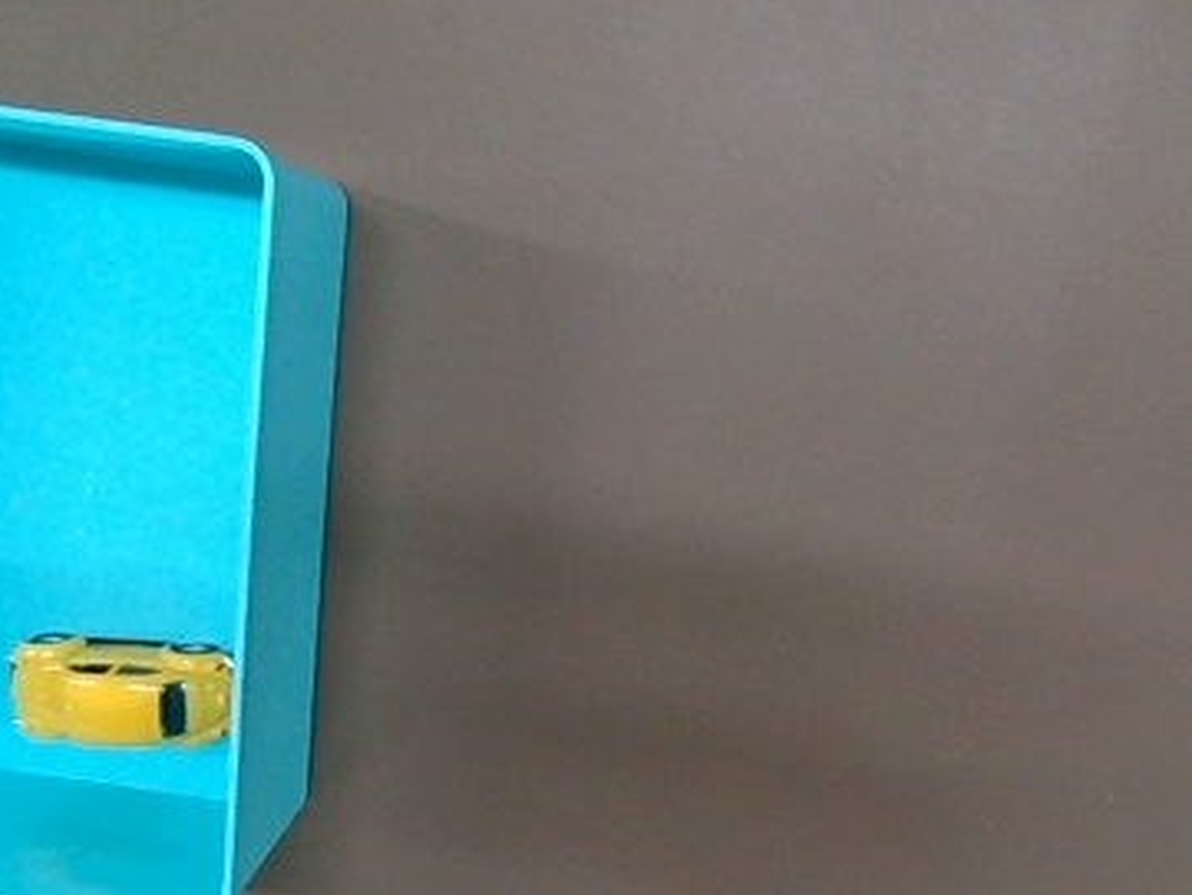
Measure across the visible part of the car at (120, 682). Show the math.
True size: about 4.8 cm
Opposite edges: (116, 749), (124, 643)
Apparent size = sqrt((124 - 116)^2 + (749 - 643)^2) = 106 px
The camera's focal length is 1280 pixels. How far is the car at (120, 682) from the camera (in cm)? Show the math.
Distance from the camera = focal length * true size / apparent size = 1280 * 4.8 / 106 = 58.0 cm
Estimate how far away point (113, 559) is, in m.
0.597
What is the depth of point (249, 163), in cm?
54.6
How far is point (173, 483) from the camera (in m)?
0.589
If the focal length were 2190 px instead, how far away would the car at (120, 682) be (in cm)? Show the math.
Distance from the camera = focal length * true size / apparent size = 2190 * 4.8 / 106 = 99.2 cm
